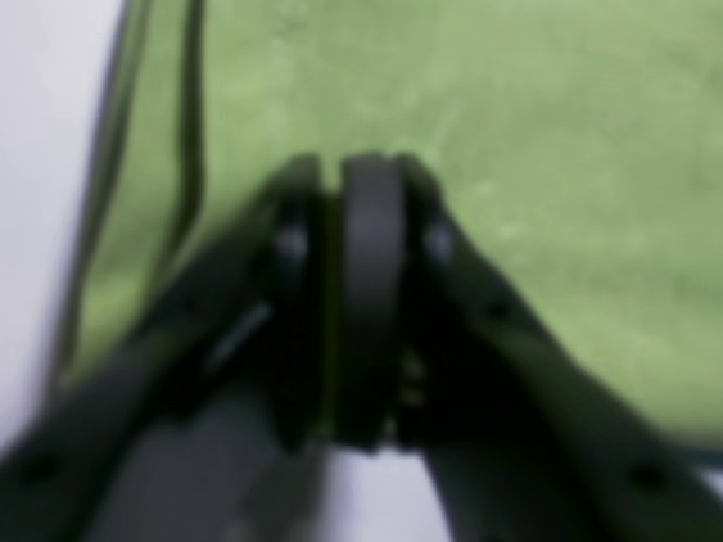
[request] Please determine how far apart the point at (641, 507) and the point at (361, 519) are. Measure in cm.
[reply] 6.8
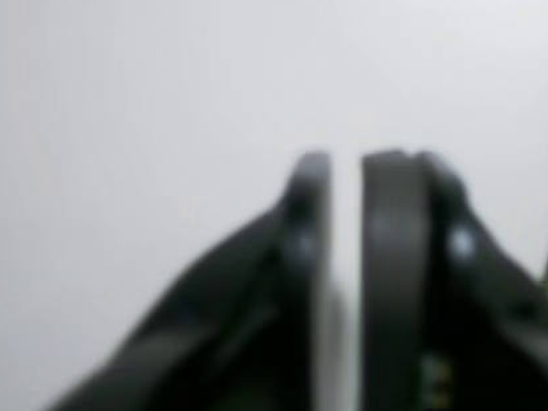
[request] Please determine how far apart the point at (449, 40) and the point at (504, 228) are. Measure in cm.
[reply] 3.9
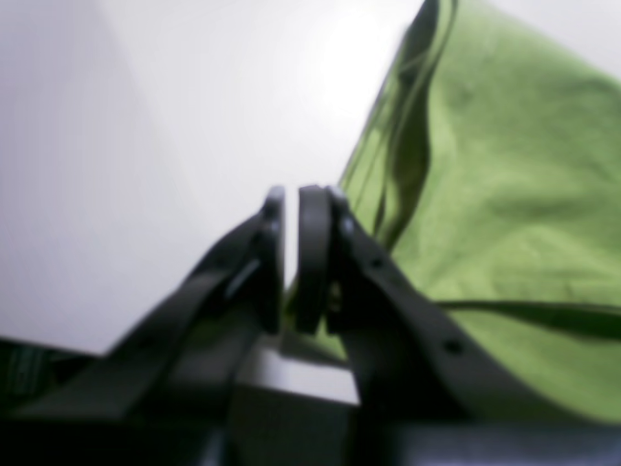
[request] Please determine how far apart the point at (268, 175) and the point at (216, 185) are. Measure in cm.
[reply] 2.2
